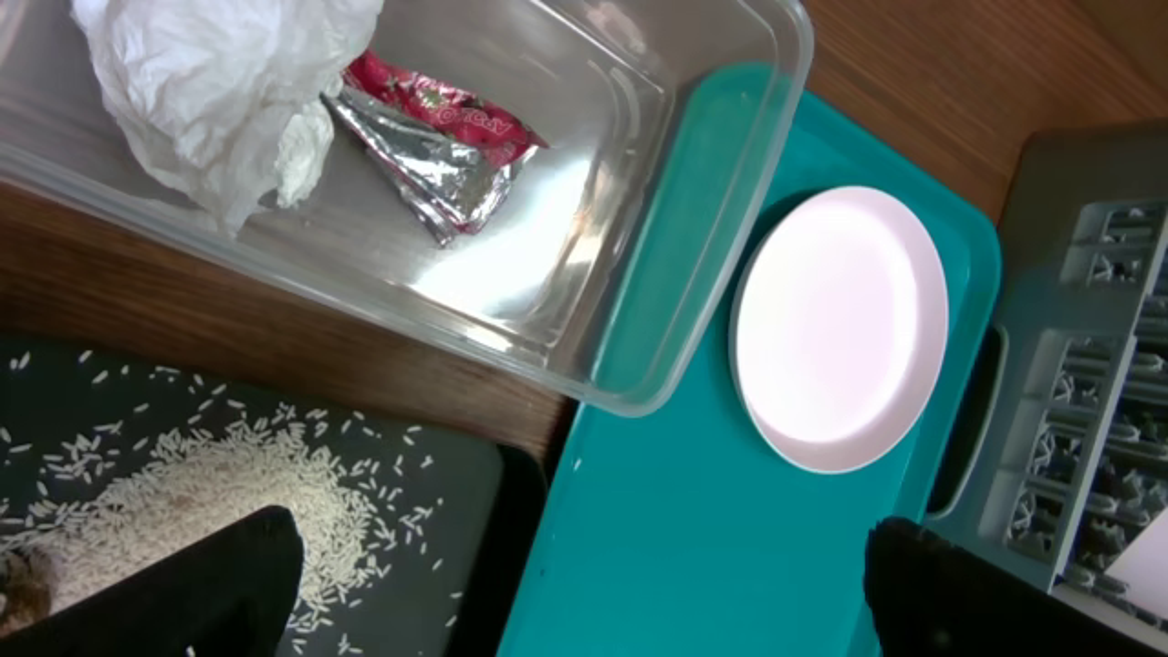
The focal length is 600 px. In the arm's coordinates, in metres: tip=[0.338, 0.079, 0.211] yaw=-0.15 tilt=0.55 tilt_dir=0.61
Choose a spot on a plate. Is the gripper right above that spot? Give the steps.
Plate: at (842, 303)
Where the gripper would land: (404, 359)
Gap right in the picture ≈ 0.283 m
Gap up in the picture ≈ 0.026 m
Picture right, in the arm's axes = (cos(yaw), sin(yaw)) = (cos(-0.15), sin(-0.15)) = (0.989, -0.149)
Picture up, in the arm's axes = (-sin(yaw), cos(yaw)) = (0.149, 0.989)
Move = gap right × picture right + gap up × picture up = 0.283 × (0.989, -0.149) + 0.026 × (0.149, 0.989) = (0.284, -0.016) m
New position = tip + move = (0.338, 0.079) + (0.284, -0.016) = (0.622, 0.063) m
Distance to move = √(0.284² + (-0.016)²) = 0.284 m
Lined up (within 0.02 m)? 0.284 ≥ 0.02, so no
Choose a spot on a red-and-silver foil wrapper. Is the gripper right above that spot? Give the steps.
Red-and-silver foil wrapper: at (451, 185)
Where the gripper would land: (404, 359)
Gap right in the picture ≈ 0.019 m
Gap up in the picture ≈ 0.084 m
Picture right, in the arm's axes = (cos(yaw), sin(yaw)) = (cos(-0.15), sin(-0.15)) = (0.989, -0.149)
Picture up, in the arm's axes = (-sin(yaw), cos(yaw)) = (0.149, 0.989)
Move = gap right × picture right + gap up × picture up = 0.019 × (0.989, -0.149) + 0.084 × (0.149, 0.989) = (0.031, 0.080) m
New position = tip + move = (0.338, 0.079) + (0.031, 0.080) = (0.369, 0.159) m
Distance to move = √(0.031² + 0.080²) = 0.086 m
Lined up (within 0.02 m)? 0.086 ≥ 0.02, so no
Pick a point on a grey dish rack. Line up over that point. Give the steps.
Grey dish rack: at (1055, 490)
Where the gripper would land: (404, 359)
Gap right in the picture ≈ 0.400 m
Gap up in the picture ≈ -0.094 m
Picture right, in the arm's axes = (cos(yaw), sin(yaw)) = (cos(-0.15), sin(-0.15)) = (0.989, -0.149)
Picture up, in the arm's axes = (-sin(yaw), cos(yaw)) = (0.149, 0.989)
Move = gap right × picture right + gap up × picture up = 0.400 × (0.989, -0.149) + (-0.094) × (0.149, 0.989) = (0.382, -0.153) m
New position = tip + move = (0.338, 0.079) + (0.382, -0.153) = (0.720, -0.074) m
Distance to move = √(0.382² + (-0.153)²) = 0.412 m
Lined up already (within 0.02 m)? 0.412 ≥ 0.02, so no
